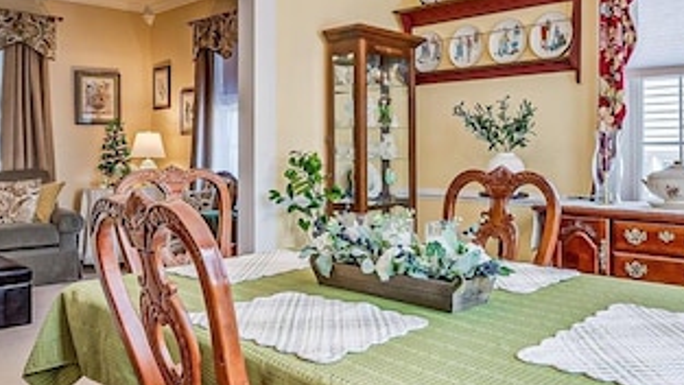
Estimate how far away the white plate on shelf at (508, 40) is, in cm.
402.7
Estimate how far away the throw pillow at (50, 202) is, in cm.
579.3
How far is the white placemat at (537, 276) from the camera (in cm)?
189.8
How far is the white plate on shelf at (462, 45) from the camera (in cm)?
424.2
